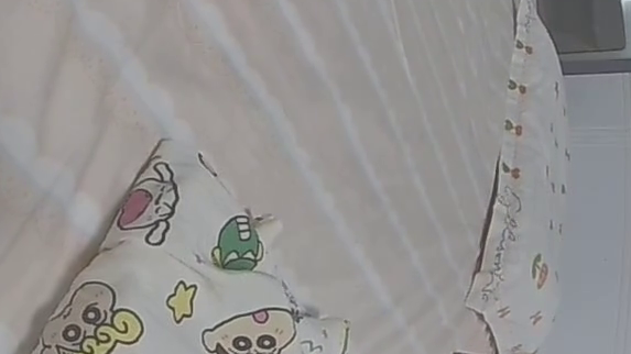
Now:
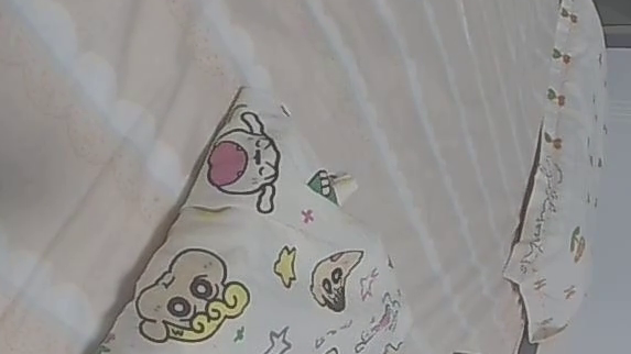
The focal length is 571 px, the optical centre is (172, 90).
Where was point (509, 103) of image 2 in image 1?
[460, 137]
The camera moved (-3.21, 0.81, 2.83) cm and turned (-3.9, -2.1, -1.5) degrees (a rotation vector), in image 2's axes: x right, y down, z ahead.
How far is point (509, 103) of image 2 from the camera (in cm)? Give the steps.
In image 1: (460, 137)
Lens distortion: too large to triangulate
Depth ≈ 77.2 cm
